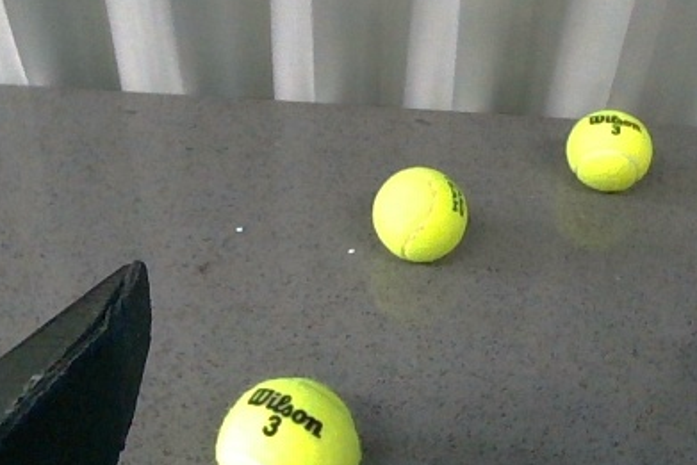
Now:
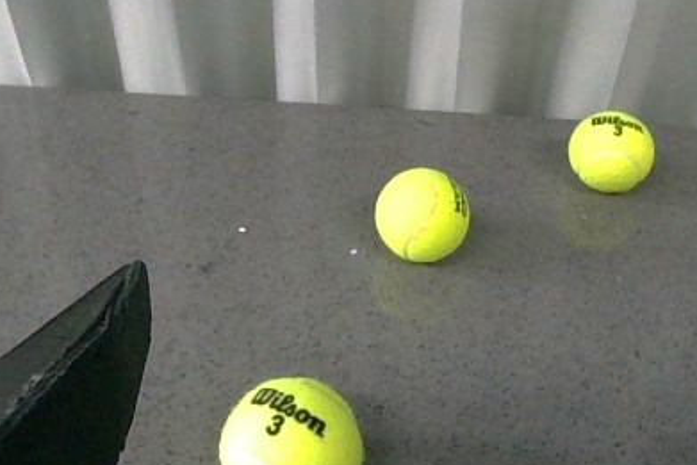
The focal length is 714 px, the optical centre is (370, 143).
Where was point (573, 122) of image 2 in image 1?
[571, 120]
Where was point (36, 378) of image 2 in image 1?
on the gripper
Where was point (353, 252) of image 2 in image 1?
[351, 251]
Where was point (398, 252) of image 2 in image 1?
[396, 251]
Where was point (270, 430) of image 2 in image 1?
[266, 430]
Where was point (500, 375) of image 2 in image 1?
[497, 374]
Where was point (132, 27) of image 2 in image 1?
[129, 27]
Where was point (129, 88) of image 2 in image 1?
[126, 87]
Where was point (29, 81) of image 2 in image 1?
[26, 80]
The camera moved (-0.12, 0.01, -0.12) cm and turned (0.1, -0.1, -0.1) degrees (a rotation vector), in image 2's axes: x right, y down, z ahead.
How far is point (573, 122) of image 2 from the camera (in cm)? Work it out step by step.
Same point in image 1: (571, 120)
Lens distortion: small
Without the rotation = (571, 120) rotated by (-0.1, 0.1, 0.1) degrees = (572, 122)
Parallax in x = 572 - 573 = -1 px, too small to triangulate
Estimated depth ≈ 71.5 cm
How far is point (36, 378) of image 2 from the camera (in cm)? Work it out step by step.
Same point in image 1: it moves with the camera, so can't triangulate
Estimated depth ≈ 7.3 cm
